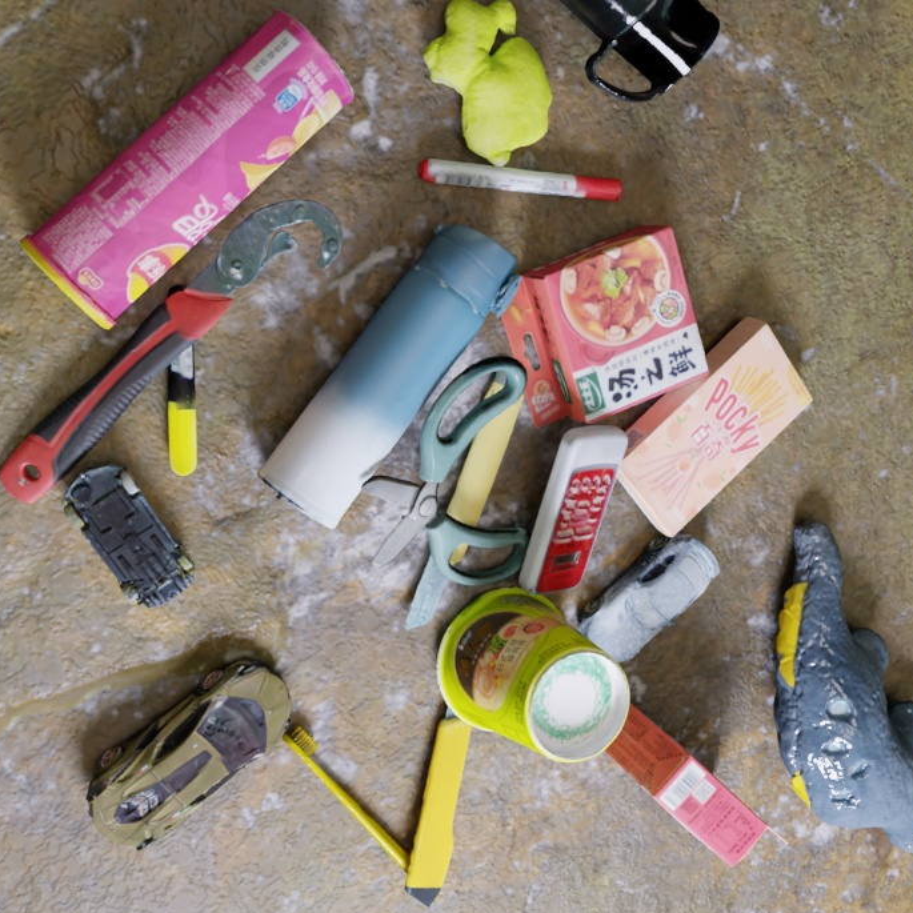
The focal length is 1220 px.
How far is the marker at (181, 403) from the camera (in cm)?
79.8
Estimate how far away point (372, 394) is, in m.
0.781
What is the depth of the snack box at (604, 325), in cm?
87.0
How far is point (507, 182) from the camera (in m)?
0.830
